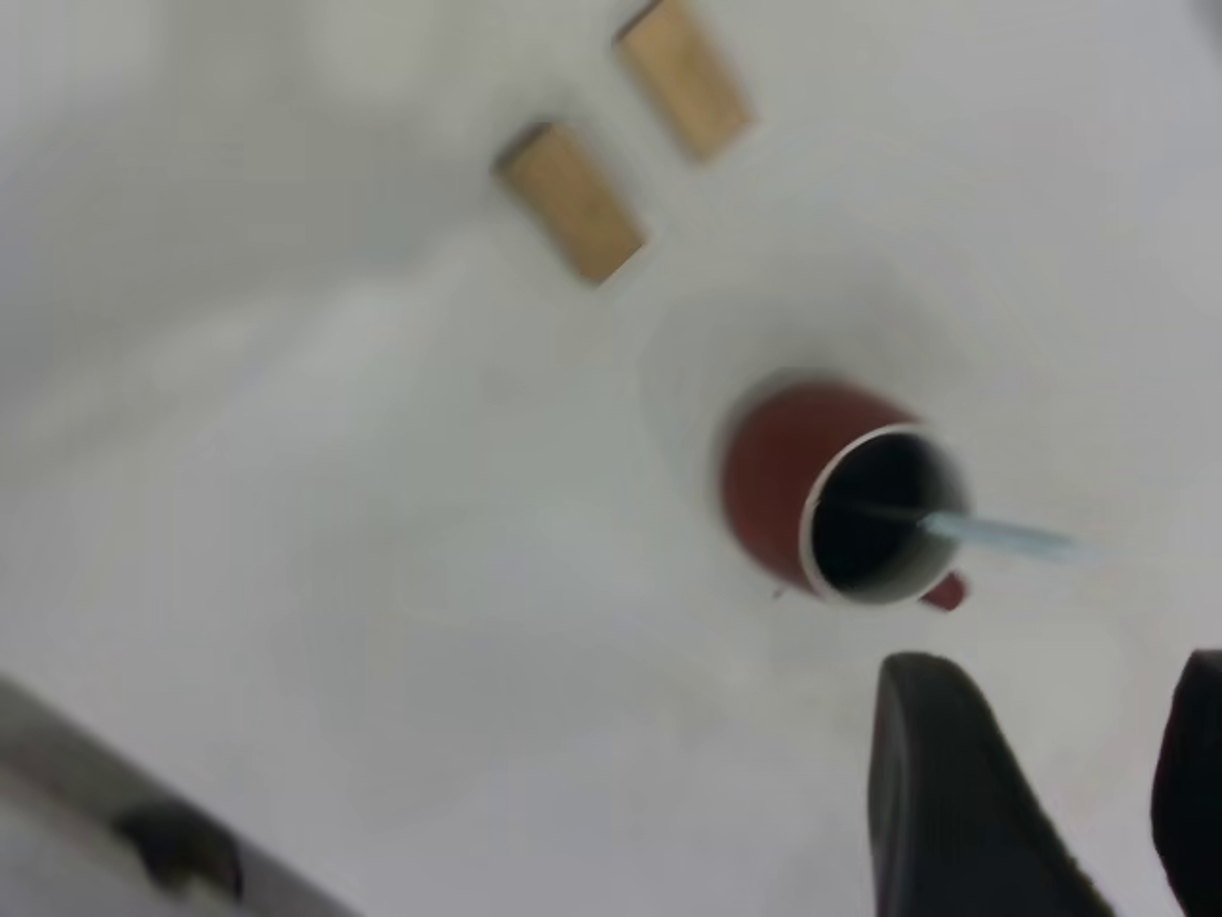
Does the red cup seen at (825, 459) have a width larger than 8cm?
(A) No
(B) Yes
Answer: (B) Yes
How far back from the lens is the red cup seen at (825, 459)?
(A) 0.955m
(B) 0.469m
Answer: (B) 0.469m
